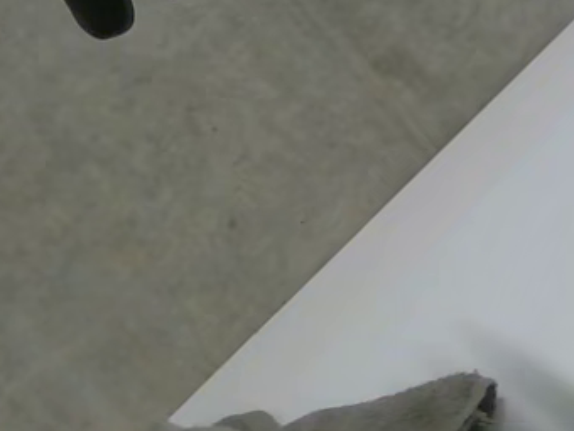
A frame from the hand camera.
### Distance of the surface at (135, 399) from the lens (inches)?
It's about 27.5 inches away.

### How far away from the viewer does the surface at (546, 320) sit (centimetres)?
Depth: 34.6 centimetres.

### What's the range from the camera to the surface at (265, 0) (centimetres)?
Its depth is about 66.5 centimetres.

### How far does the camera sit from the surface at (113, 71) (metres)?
0.651 metres from the camera.

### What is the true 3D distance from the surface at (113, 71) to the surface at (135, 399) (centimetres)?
Close to 32.7 centimetres.

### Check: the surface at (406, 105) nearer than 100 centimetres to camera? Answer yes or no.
yes

